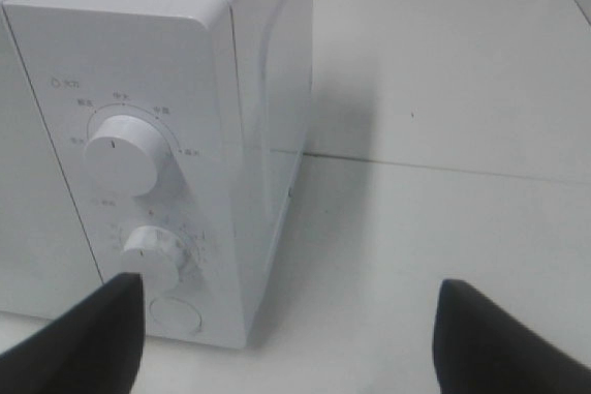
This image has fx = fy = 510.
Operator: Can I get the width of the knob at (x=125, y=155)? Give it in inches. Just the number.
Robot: 1.3
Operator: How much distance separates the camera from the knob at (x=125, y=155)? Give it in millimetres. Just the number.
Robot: 245
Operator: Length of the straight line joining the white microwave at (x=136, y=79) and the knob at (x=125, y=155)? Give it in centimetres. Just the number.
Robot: 3.6
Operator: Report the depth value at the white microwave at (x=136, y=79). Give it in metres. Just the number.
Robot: 0.237
